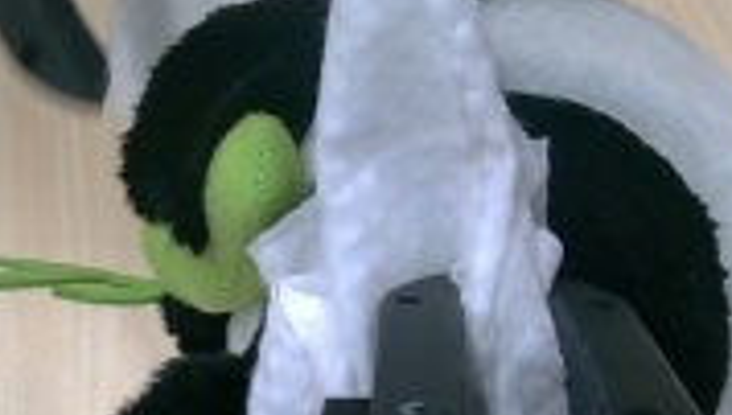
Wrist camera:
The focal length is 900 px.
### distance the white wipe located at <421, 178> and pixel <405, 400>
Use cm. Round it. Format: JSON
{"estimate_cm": 3}

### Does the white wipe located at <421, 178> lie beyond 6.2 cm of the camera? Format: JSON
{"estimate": true}

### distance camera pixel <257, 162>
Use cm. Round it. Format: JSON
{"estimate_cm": 13}

